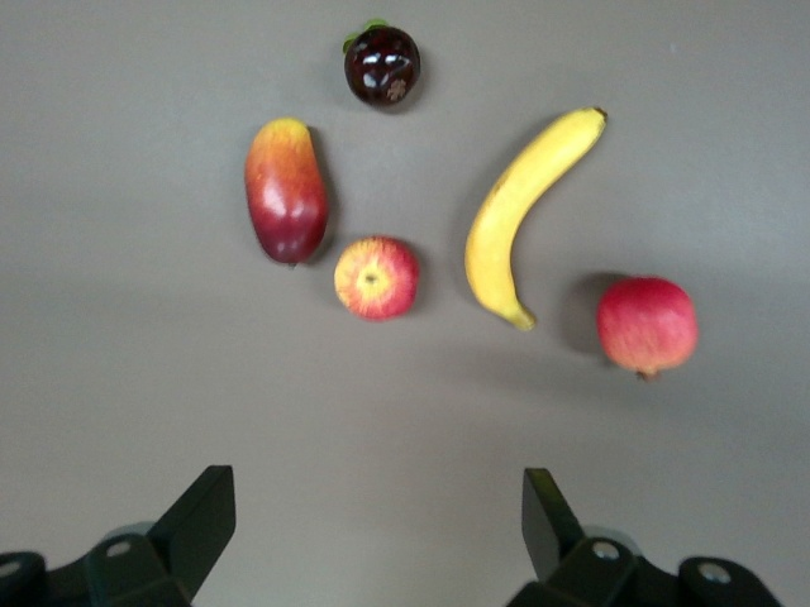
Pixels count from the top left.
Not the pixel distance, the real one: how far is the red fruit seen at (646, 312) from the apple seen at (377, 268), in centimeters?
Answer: 21.1 centimeters
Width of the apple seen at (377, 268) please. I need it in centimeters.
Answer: 6.8 centimeters
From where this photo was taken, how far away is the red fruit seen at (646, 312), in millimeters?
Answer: 375 millimeters
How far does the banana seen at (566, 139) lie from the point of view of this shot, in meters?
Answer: 0.386 meters
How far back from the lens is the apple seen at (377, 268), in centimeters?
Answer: 39.4 centimeters
